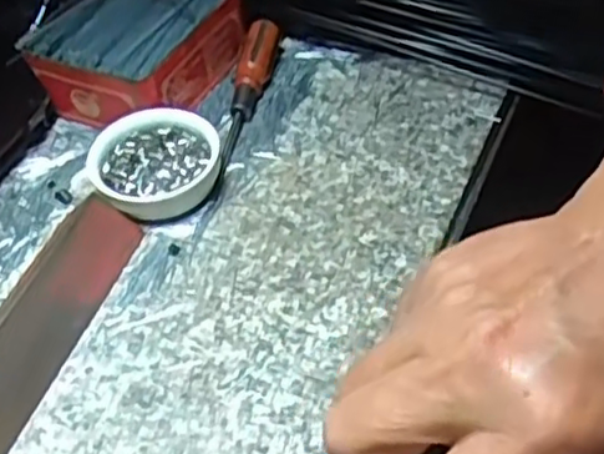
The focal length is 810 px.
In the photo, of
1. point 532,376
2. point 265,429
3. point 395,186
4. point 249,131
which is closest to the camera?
point 532,376

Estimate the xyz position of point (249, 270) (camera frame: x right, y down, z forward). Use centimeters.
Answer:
(-2.8, 2.3, 43.1)

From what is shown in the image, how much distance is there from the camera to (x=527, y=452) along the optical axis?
0.189 meters

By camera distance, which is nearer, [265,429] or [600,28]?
[265,429]

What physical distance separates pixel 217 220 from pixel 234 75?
0.429ft

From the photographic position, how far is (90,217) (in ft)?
1.452

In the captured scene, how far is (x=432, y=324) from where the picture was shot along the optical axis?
214 mm

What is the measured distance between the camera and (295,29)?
55.6 cm

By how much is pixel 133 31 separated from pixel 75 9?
40 millimetres

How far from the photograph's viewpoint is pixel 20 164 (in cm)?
50.1

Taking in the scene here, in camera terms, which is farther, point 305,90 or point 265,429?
point 305,90

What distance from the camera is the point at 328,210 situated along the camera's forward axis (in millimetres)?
455

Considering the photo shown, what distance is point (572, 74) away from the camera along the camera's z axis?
0.493m

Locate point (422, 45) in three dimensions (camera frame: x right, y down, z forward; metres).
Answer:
(0.079, -0.119, 0.529)

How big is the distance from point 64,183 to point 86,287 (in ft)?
0.298

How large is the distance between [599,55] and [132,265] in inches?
11.93

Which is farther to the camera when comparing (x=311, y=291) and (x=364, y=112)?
(x=364, y=112)

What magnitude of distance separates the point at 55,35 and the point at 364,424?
391mm

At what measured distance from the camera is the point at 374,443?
209mm

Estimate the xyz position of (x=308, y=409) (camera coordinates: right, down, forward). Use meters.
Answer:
(0.003, 0.083, 0.367)

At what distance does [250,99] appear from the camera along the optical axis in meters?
0.509

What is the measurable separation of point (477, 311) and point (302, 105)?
1.090ft

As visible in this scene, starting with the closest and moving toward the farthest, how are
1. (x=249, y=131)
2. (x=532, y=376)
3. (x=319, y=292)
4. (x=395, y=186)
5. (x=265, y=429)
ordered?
(x=532, y=376), (x=265, y=429), (x=319, y=292), (x=395, y=186), (x=249, y=131)
